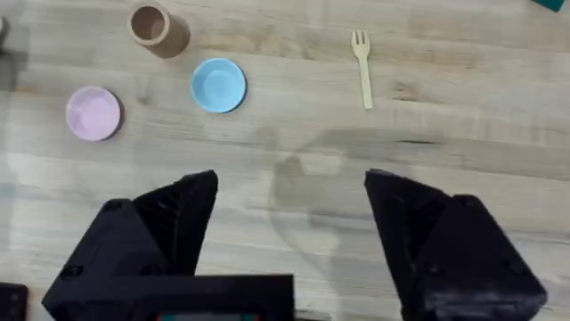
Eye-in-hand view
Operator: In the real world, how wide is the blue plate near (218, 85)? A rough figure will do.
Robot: Approx. 80 mm.
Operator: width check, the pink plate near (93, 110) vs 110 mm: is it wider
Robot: No.
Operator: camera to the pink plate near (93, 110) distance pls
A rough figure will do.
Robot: Approx. 479 mm.
